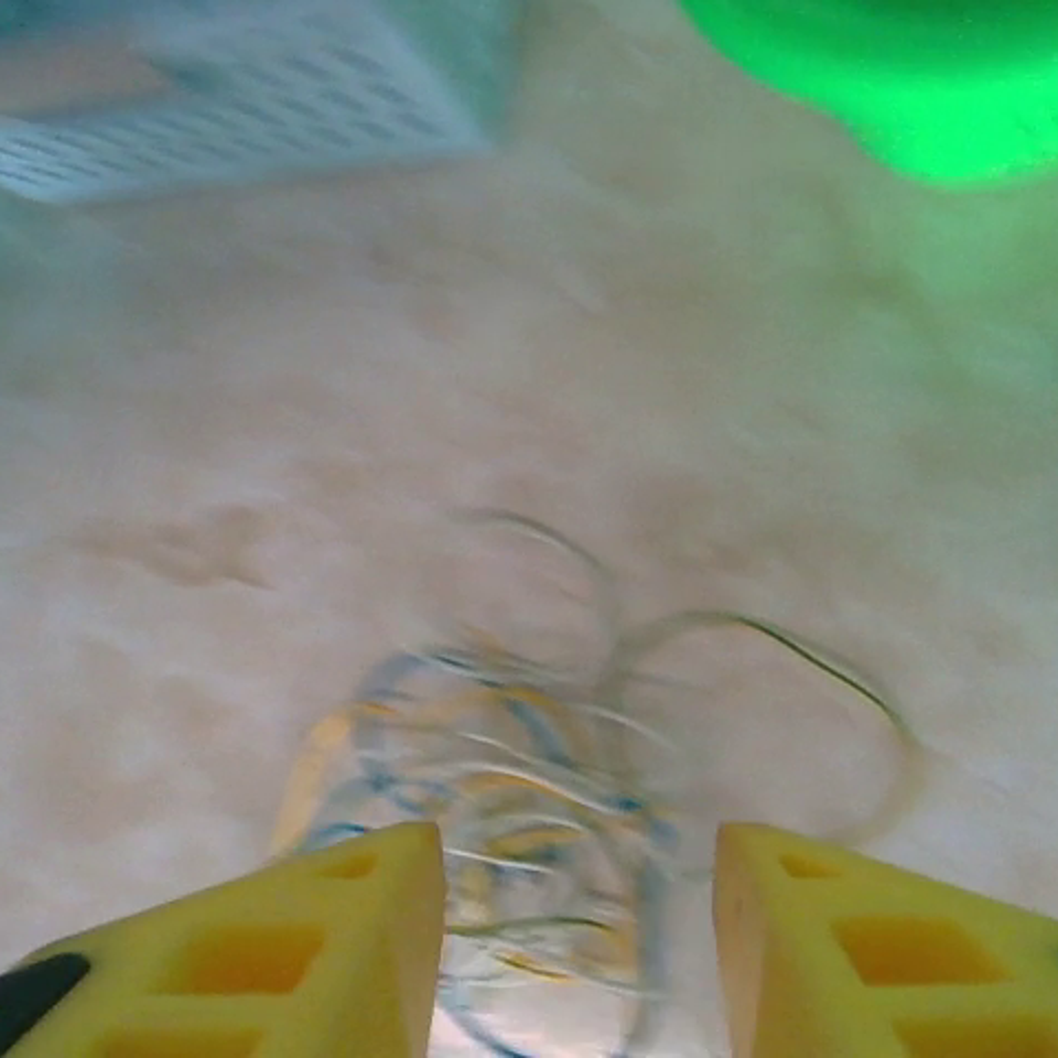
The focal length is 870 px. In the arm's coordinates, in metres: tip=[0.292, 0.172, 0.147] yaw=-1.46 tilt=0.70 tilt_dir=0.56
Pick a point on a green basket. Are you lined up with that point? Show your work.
Green basket: at (959, 89)
Going straight down, the gripper lands at: (761, 762)
Error right in the picture: about 0.048 m
Error up in the picture: about 0.109 m
Picture right, in the arm's axes = (cos(yaw), sin(yaw)) = (cos(-1.46), sin(-1.46)) = (0.111, -0.994)
Picture up, in the arm's axes = (-sin(yaw), cos(yaw)) = (0.994, 0.111)
Move = error right * picture right + error up * picture up = 0.048 * (0.111, -0.994) + 0.109 * (0.994, 0.111) = (0.114, -0.036) m
New position = tip + move = (0.292, 0.172) + (0.114, -0.036) = (0.406, 0.136) m
Length of the move = sqrt(0.114^2 + (-0.036)^2) = 0.120 m
Lined up (within 0.02 m)? 0.120 >= 0.02, so no
